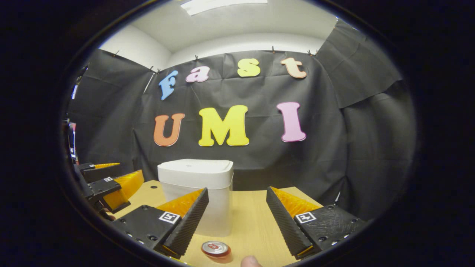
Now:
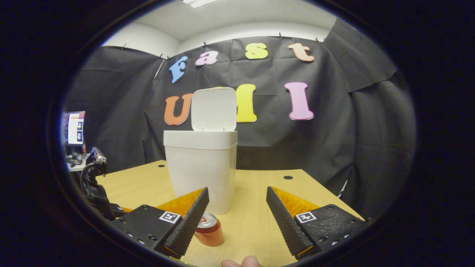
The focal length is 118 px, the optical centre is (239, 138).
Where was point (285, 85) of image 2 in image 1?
[277, 106]
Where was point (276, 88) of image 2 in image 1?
[268, 109]
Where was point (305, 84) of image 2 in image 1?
[297, 104]
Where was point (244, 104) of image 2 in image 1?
[236, 127]
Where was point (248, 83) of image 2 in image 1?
[239, 104]
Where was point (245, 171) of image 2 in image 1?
[240, 194]
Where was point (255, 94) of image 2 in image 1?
[247, 116]
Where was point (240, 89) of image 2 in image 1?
[231, 111]
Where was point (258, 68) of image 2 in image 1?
[250, 86]
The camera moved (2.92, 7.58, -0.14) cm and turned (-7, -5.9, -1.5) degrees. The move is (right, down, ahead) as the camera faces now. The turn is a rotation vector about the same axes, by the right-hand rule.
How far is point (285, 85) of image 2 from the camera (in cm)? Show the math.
Match in image 1: (277, 106)
Lens distortion: too large to triangulate
Depth ≈ 68.0 cm
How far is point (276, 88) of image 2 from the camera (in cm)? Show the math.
Match in image 1: (268, 109)
Lens distortion: too large to triangulate
Depth ≈ 70.4 cm
